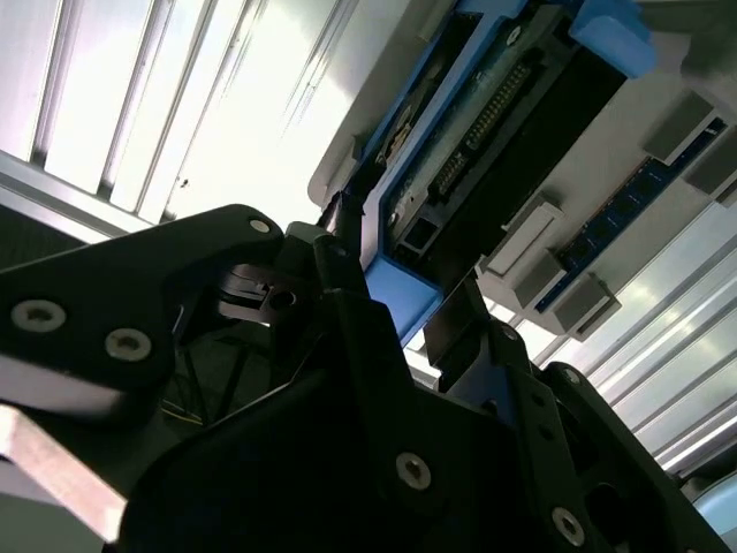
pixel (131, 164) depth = 27.3 centimeters
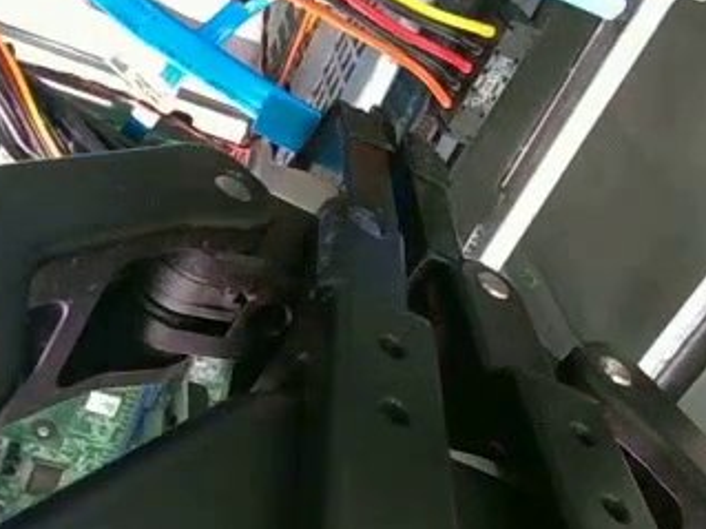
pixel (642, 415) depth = 11.2 centimeters
